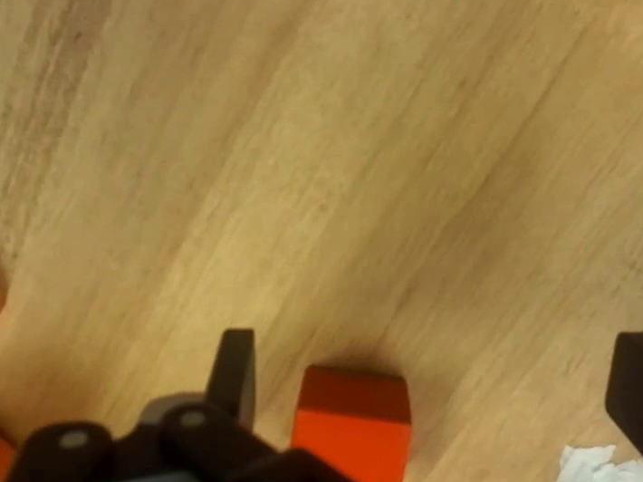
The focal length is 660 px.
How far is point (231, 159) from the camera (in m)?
0.194
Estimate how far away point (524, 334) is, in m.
0.201
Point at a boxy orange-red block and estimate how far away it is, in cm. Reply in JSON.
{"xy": [354, 421], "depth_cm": 18.5}
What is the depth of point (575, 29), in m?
0.174
